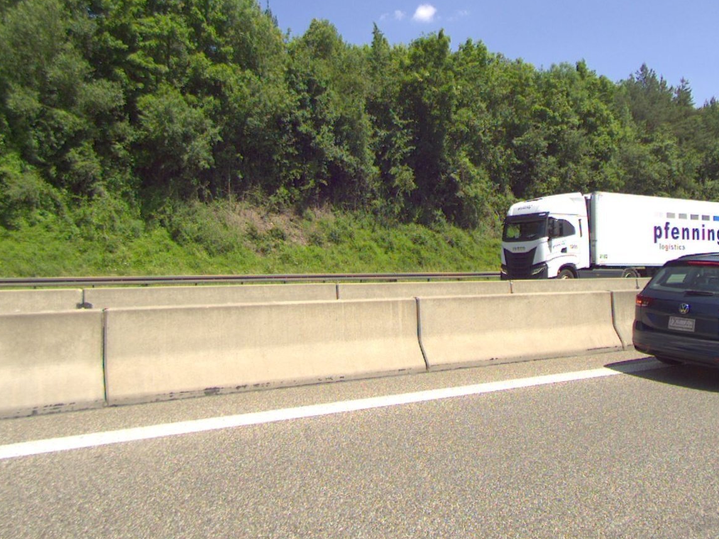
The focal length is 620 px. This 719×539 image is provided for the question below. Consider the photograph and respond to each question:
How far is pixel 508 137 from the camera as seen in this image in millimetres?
48101

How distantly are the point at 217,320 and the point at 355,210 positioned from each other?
114 ft

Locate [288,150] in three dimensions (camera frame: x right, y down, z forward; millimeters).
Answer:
(-4594, -7392, 39625)

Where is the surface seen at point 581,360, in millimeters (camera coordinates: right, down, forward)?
(2806, 1106, 7894)

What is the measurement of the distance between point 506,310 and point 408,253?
30.3 meters

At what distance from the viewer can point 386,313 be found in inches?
284

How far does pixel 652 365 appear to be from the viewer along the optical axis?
24.9 ft

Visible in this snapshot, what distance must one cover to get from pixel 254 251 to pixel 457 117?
59.6 feet

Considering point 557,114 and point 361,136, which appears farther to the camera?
point 557,114

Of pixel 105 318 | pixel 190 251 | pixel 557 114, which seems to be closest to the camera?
pixel 105 318

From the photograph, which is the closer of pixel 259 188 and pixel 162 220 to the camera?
pixel 162 220

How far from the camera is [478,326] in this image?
795 centimetres

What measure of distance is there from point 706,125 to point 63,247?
215 ft

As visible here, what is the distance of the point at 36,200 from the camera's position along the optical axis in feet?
99.7

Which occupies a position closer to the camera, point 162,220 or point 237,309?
point 237,309

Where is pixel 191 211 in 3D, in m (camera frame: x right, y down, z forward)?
(-9.28, -3.11, 34.11)

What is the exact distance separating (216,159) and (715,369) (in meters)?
34.4

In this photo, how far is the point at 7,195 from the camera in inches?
1164

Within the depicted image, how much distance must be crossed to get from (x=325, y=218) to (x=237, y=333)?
3251 cm

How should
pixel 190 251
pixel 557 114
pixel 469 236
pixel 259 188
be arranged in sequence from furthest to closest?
1. pixel 557 114
2. pixel 469 236
3. pixel 259 188
4. pixel 190 251

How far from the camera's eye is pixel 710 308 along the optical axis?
645 centimetres

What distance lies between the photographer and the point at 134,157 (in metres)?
34.0

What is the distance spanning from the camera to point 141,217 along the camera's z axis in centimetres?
3251
